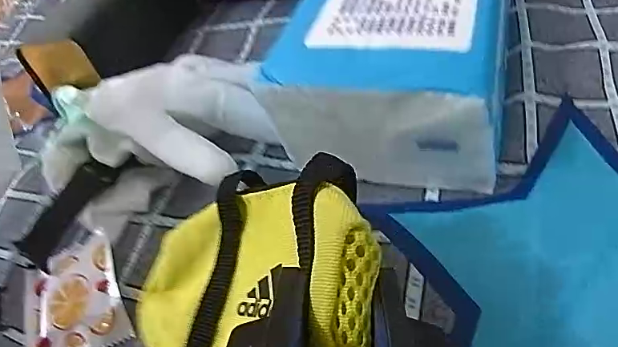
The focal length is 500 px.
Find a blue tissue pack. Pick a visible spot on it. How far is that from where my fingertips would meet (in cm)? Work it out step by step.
Where the fingertips would meet: pixel (342, 293), depth ≈ 12.9 cm
Blue tissue pack: pixel (383, 72), depth ≈ 16.9 cm
Forward = object depth - fingertip depth = 16.9 - 12.9 = 4.0 cm
Right of the fingertips ≈ 1.5 cm
Down from the fingertips ≈ -6.6 cm
Straight-line distance = √(forward² + right² + down²) = √(4.0² + 1.5² + (-6.6)²) = 7.9 cm
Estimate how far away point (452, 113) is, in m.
0.16
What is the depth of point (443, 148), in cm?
17.8
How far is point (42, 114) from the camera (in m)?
0.32
